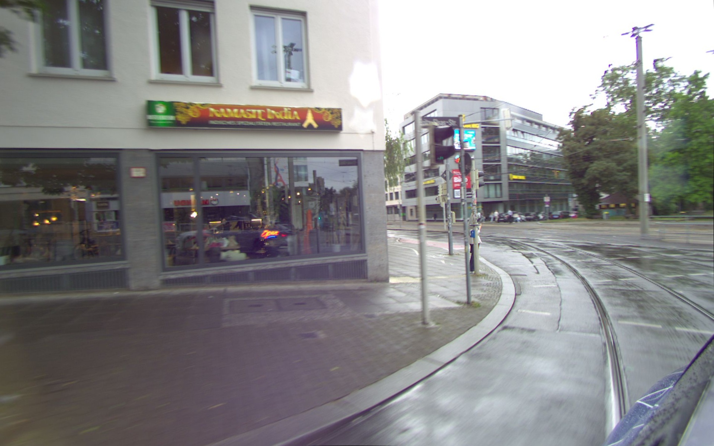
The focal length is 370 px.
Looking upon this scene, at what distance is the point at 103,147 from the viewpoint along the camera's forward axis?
281 inches

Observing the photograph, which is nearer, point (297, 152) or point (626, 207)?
point (297, 152)

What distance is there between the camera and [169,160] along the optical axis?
8.31m

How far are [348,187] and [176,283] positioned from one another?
15.3 ft

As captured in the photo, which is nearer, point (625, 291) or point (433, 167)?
point (433, 167)

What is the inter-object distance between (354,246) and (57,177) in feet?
31.4

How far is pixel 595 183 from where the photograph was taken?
147 feet

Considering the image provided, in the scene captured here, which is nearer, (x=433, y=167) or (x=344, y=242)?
(x=433, y=167)

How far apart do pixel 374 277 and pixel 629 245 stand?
14610 mm

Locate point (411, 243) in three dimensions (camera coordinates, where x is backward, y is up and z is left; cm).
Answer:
(-2164, -143, -351)

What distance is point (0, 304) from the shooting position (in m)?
6.11

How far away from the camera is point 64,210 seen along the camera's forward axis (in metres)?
15.7

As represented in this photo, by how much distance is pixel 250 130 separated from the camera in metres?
8.04

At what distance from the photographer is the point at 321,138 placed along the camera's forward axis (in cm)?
851

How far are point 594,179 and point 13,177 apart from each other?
52463mm

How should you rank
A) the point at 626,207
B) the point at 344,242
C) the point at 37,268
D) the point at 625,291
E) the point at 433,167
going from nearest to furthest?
the point at 433,167 < the point at 37,268 < the point at 625,291 < the point at 344,242 < the point at 626,207

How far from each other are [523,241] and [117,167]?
67.8 feet

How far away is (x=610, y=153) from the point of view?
45.6 m

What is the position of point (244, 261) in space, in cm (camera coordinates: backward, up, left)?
(-797, -88, 233)

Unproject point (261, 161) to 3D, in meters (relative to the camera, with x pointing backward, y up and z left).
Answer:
(-8.59, 1.28, 2.12)

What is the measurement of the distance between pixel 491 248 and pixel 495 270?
7.65m

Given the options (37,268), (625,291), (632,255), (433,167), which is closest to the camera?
(433,167)

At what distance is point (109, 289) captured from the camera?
7189 mm
